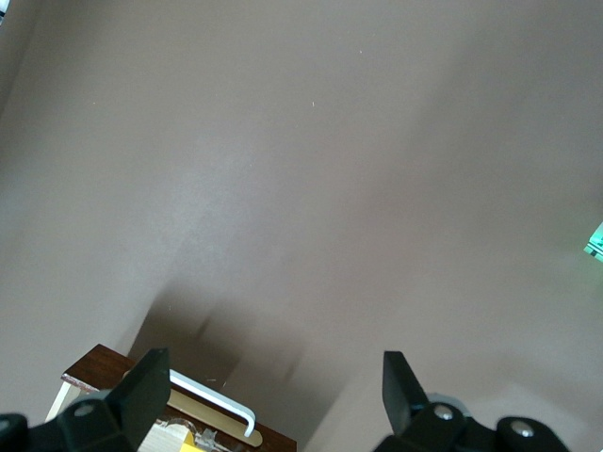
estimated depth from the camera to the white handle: 493 mm.
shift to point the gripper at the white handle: Left: 153 mm and down: 187 mm.
